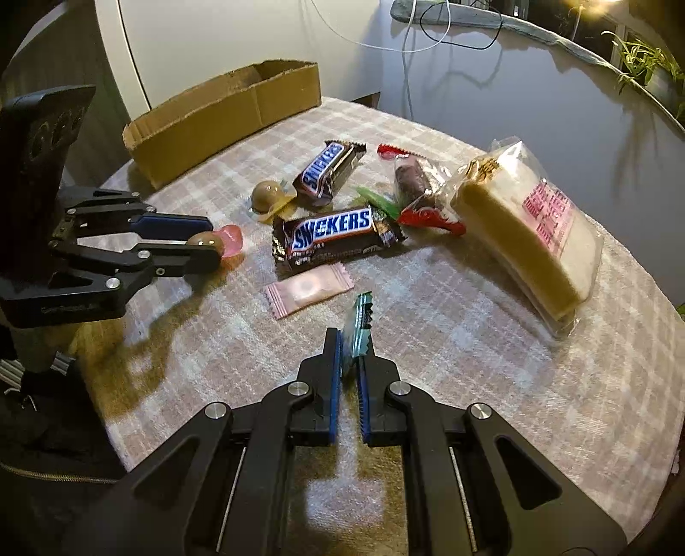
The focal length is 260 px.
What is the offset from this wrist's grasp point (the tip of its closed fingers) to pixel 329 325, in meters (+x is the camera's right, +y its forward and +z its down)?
(-0.009, 0.009, -0.007)

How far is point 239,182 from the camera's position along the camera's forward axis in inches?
8.59

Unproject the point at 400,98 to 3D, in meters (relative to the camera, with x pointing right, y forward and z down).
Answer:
(0.166, 0.649, -0.510)

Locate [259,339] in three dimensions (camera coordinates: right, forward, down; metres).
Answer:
(-0.046, 0.134, 0.037)

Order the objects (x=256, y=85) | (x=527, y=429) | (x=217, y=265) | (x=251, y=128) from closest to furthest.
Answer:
1. (x=527, y=429)
2. (x=217, y=265)
3. (x=256, y=85)
4. (x=251, y=128)

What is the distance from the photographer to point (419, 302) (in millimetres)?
145

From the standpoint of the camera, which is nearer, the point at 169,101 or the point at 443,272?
the point at 443,272

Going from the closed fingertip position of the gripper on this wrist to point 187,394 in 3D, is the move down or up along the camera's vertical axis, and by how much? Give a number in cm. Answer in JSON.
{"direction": "down", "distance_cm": 3.3}

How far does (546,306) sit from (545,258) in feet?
0.102

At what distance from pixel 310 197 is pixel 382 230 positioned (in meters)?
0.063

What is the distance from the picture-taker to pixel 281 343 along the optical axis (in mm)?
133

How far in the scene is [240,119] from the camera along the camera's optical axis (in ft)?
0.810

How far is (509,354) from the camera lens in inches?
4.81

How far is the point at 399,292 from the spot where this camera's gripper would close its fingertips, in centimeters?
4.4

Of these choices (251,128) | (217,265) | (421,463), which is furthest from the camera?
(251,128)

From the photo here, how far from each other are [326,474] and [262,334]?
81 millimetres

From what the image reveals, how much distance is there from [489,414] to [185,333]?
159 millimetres

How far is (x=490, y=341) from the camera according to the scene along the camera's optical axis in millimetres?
128

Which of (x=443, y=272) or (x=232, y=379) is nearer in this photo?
(x=232, y=379)

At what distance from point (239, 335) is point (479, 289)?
0.144 metres

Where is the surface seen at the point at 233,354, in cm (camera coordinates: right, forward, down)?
(-6.0, 12.9, 4.6)

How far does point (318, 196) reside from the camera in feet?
0.609

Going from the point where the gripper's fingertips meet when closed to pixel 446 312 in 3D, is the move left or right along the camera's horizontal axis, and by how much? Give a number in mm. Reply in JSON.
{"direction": "right", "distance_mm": 57}

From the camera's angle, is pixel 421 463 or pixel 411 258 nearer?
pixel 421 463

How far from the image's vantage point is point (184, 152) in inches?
8.78

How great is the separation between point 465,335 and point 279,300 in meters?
0.106

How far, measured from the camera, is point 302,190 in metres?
0.190
